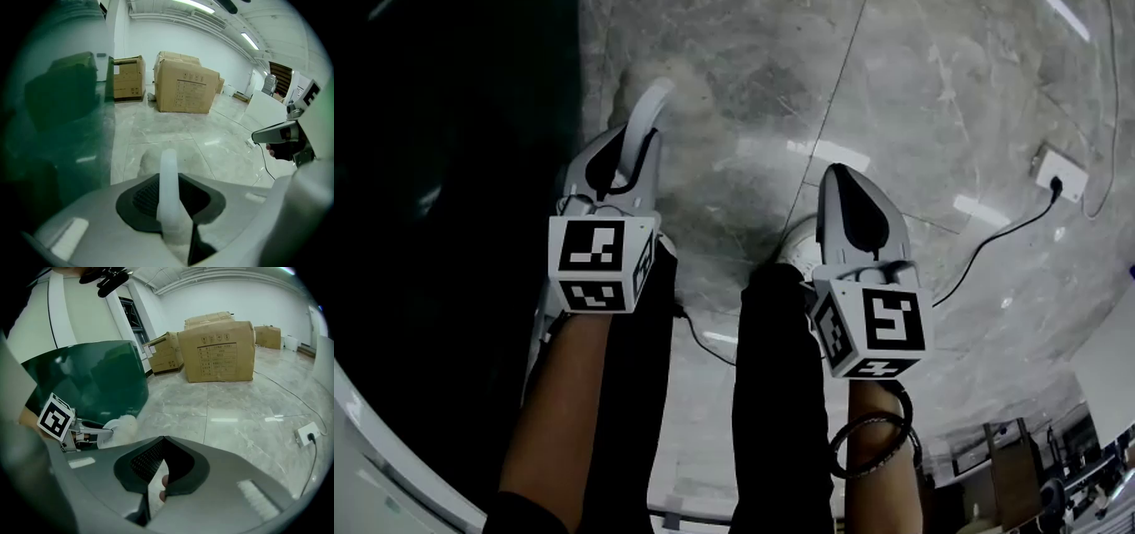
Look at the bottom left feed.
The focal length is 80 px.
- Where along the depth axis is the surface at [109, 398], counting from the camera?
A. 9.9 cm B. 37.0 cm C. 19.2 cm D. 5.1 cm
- B.
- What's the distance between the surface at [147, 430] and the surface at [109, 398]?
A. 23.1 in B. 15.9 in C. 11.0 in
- C.
